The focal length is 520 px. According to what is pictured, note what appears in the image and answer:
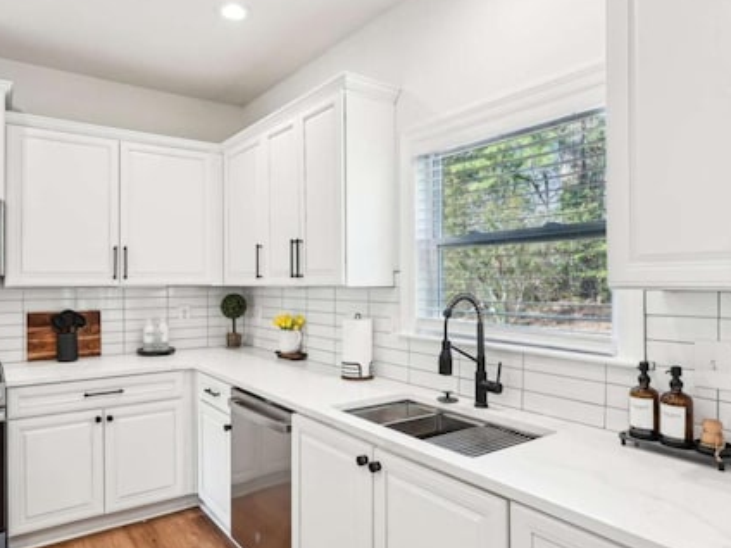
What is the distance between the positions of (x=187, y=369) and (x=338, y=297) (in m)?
1.03

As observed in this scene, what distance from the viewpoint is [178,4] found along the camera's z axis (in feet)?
8.45

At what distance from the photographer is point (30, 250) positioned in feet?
9.36

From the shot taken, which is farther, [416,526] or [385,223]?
[385,223]

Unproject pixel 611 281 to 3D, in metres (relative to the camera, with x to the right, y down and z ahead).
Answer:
(0.66, 0.02, 1.52)

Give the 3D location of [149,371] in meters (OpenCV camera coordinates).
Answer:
(-1.28, 0.57, 2.95)

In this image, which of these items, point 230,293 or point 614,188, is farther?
point 230,293

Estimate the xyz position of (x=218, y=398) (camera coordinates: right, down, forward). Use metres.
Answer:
(-0.83, 0.70, 2.84)

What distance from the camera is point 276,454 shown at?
2.28 metres

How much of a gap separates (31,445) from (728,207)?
3.05m

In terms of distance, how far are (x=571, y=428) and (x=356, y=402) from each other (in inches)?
31.8

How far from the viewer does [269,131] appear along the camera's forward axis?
304 cm

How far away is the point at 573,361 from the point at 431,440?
0.57 metres

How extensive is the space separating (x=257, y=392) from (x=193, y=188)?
1703 millimetres

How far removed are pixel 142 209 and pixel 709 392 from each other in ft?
9.98

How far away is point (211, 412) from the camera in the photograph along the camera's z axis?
291cm

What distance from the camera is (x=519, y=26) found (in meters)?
2.13

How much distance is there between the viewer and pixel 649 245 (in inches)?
56.7

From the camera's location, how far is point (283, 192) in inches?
116

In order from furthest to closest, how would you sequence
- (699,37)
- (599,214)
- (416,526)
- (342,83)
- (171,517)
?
(171,517)
(342,83)
(599,214)
(416,526)
(699,37)

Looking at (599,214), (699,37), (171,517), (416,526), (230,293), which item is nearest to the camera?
(699,37)

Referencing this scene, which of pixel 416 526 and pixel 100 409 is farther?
pixel 100 409

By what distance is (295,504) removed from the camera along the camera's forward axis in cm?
216
